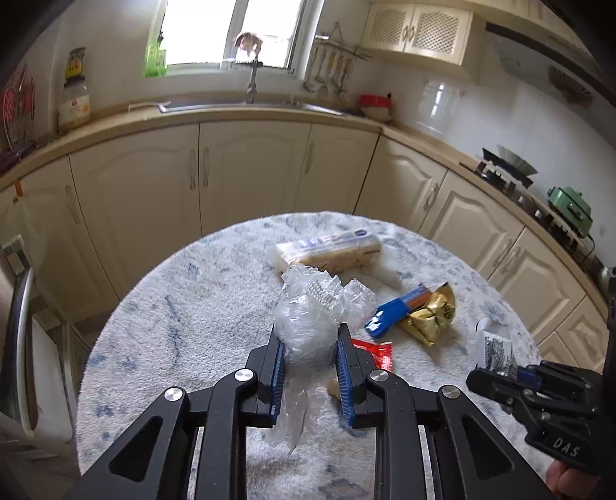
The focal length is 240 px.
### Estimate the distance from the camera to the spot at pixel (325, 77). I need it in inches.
48.9

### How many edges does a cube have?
A cube has 12 edges.

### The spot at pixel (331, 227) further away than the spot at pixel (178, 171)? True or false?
False.

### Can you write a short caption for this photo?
A gripper holds crumpled clear plastic above a round table in a kitchen.

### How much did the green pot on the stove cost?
I can't tell what the green pot cost from a photo.

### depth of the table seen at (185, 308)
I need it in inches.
8.6

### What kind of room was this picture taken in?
It was taken in a kitchen with pale cabinets, a sink and a stove.

